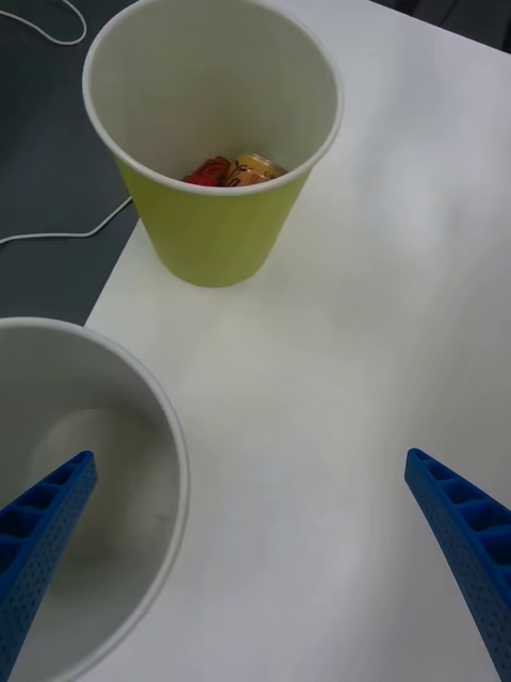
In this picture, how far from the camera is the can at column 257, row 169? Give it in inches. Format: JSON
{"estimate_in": 19.7}
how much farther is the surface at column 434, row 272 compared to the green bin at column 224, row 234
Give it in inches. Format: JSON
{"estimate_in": 8.1}
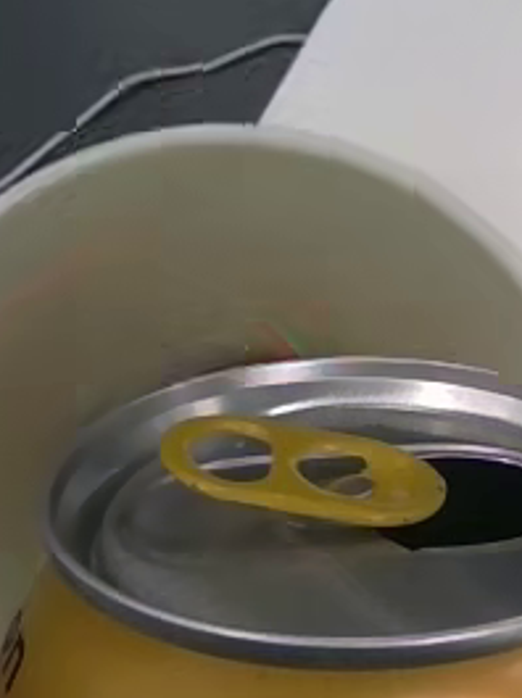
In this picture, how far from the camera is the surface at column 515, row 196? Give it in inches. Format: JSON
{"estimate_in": 22.1}
